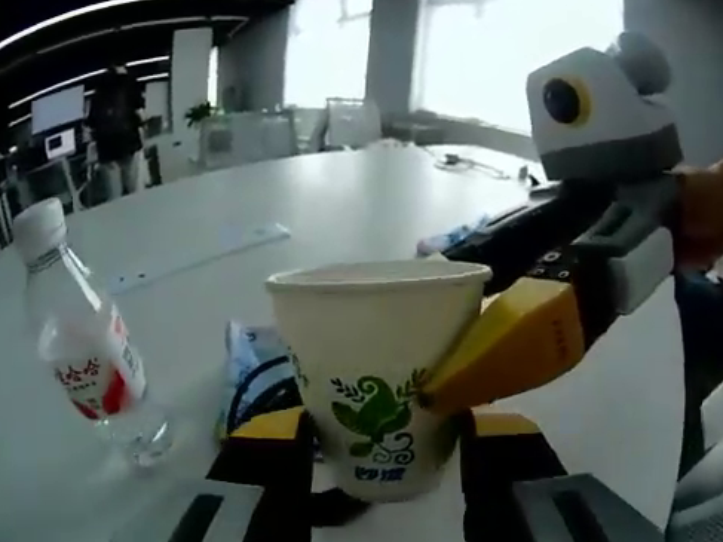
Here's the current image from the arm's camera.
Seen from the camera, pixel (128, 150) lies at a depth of 184 centimeters.
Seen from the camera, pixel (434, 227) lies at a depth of 53 centimeters.
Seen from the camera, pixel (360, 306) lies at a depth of 8 centimeters.
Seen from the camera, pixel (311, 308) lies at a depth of 8 centimeters.
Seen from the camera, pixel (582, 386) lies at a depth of 22 centimeters.
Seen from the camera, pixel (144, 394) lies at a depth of 14 centimeters.
